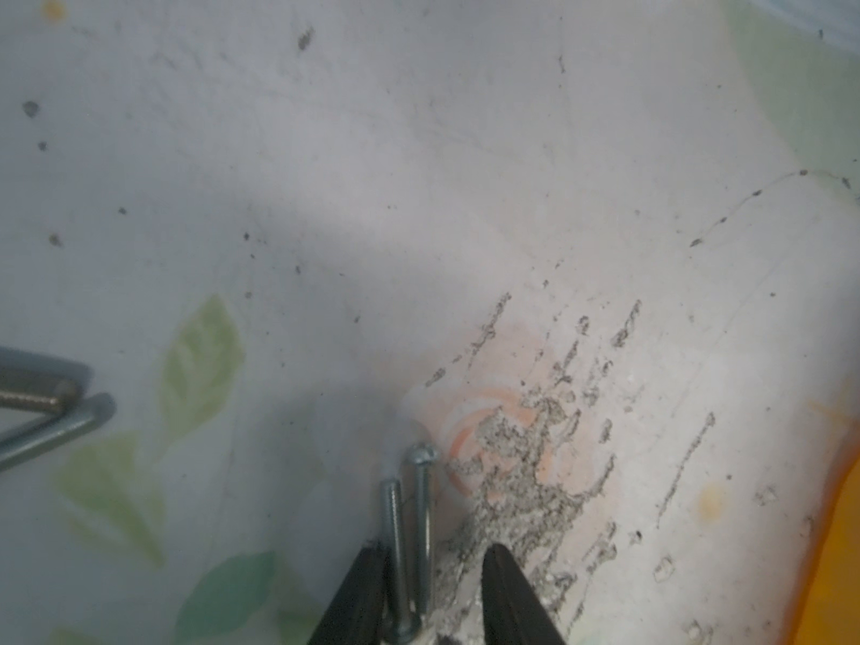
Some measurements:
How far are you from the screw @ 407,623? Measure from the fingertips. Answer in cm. Approx. 2.1 centimeters
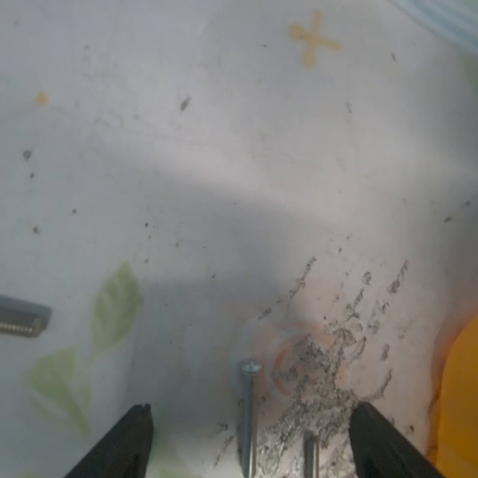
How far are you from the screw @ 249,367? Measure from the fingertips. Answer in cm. Approx. 1.6 centimeters
